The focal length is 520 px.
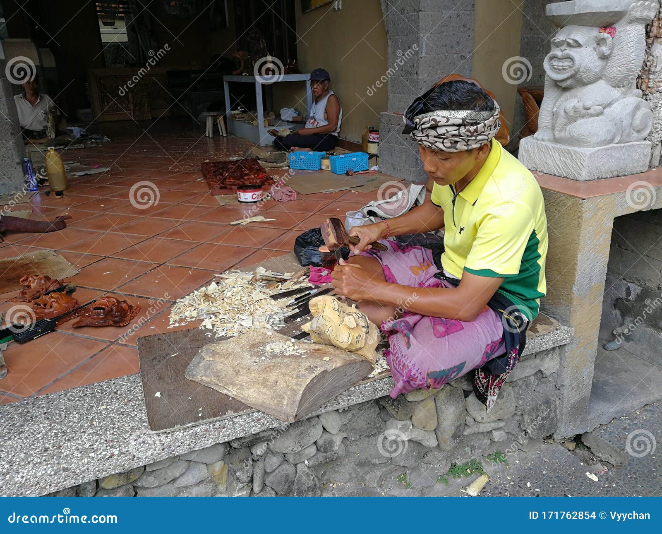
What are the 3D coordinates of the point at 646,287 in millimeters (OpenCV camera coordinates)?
(1839, 119, 3025)

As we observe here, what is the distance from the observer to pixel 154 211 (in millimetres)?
4793

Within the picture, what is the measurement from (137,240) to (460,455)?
2.79 meters

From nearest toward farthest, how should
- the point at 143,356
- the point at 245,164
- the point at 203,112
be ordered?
1. the point at 143,356
2. the point at 245,164
3. the point at 203,112

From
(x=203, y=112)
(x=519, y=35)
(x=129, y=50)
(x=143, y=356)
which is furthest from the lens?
(x=129, y=50)

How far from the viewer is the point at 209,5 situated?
13.0m

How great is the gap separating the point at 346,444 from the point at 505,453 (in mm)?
933

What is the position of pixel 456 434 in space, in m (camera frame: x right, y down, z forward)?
(0.58, 0.78, 2.42)

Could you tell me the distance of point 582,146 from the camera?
2289 millimetres

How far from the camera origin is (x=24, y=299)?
3.00 meters

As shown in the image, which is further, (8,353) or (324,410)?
(8,353)

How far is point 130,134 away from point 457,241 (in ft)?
31.0

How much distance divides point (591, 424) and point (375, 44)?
4966 mm

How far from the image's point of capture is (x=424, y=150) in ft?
6.11

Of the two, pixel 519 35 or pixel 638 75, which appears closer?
pixel 638 75

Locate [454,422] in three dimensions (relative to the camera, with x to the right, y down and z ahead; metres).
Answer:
(0.56, 0.71, 2.36)

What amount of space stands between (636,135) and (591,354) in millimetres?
1066

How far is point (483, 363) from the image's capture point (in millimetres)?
2068

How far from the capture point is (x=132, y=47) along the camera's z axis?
45.7 feet

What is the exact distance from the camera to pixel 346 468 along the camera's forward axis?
7.43 ft

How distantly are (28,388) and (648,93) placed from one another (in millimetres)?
3020

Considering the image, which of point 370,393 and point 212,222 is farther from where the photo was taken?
point 212,222

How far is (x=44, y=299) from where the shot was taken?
2.82 metres
